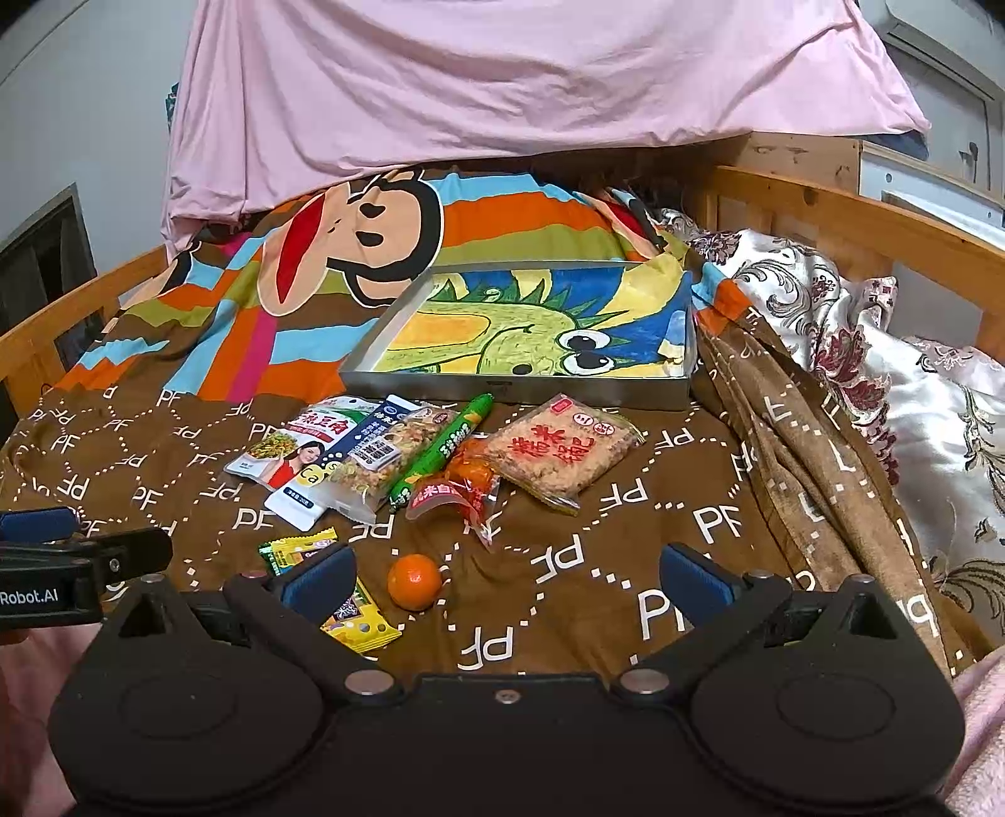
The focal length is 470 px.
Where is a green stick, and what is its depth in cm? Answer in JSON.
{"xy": [443, 450], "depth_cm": 36.3}
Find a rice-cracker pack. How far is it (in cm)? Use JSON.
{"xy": [556, 450], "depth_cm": 31.8}
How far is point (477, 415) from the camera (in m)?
0.399
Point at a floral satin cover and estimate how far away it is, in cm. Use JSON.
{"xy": [880, 376], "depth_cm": 25.3}
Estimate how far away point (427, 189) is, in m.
0.708
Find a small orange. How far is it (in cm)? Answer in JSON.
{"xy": [414, 581], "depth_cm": 25.8}
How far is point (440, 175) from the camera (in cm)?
72.7
